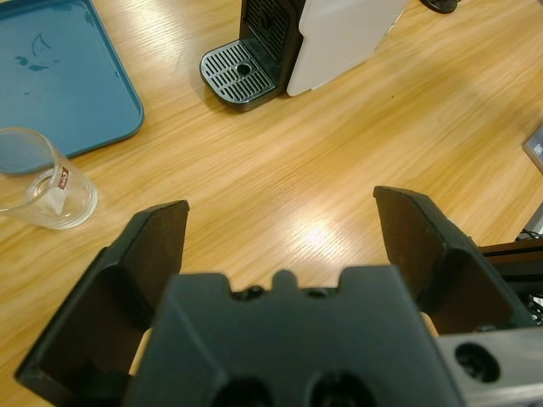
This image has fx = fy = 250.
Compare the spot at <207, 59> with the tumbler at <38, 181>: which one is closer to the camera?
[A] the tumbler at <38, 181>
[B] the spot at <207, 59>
A

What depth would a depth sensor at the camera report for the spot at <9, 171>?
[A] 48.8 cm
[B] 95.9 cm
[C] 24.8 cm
C

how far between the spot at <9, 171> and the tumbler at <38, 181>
2.6 cm.

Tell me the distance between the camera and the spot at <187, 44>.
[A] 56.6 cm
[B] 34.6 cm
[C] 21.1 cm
B

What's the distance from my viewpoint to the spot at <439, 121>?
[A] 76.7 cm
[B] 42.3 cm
B

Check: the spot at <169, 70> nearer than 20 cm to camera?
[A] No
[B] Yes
A

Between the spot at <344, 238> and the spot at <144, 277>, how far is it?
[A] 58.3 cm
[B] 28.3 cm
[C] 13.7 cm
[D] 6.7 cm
B

